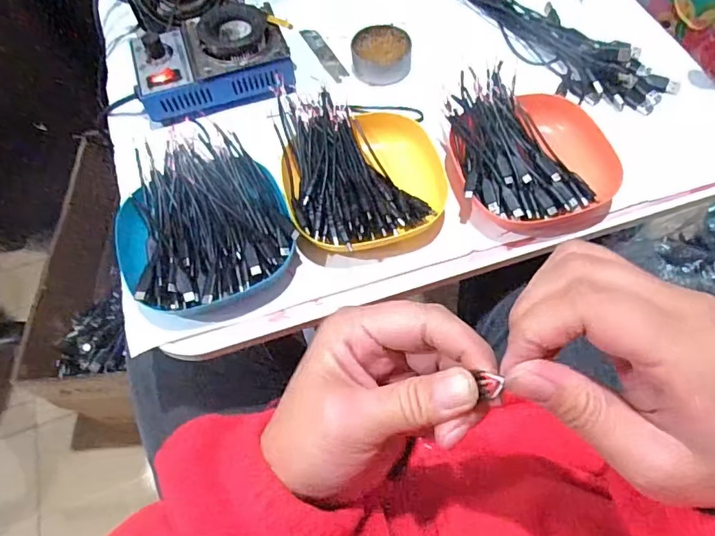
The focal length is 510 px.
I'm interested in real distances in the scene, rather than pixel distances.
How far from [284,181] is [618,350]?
33.3 cm

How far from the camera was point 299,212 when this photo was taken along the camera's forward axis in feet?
1.41

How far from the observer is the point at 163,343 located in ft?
1.37

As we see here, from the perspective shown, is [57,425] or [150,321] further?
[57,425]

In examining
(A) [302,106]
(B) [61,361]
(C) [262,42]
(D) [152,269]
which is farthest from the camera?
(B) [61,361]

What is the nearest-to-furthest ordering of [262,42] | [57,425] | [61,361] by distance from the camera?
[262,42] → [61,361] → [57,425]

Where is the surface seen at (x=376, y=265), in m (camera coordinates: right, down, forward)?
(0.016, -0.002, 0.434)

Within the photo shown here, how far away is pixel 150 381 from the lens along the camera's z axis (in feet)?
1.69

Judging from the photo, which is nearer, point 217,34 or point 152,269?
point 152,269

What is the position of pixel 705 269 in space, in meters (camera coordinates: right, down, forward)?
(0.498, 0.002, 0.708)

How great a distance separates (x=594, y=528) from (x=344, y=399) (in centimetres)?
17.8

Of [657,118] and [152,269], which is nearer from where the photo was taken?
[152,269]

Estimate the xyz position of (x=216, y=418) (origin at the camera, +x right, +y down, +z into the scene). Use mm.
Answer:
(-69, 74, 256)

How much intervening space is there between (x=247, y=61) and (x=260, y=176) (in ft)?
0.45

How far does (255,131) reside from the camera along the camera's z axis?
1.529 feet

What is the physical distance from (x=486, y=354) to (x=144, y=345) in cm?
30.8

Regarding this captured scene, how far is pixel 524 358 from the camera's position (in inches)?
7.31

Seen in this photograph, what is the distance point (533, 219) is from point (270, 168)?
231 millimetres

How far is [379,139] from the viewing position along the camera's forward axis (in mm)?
476

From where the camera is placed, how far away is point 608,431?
181 mm

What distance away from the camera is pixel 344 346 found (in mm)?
221

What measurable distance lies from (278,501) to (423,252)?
26.3 cm

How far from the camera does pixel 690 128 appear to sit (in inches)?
19.07
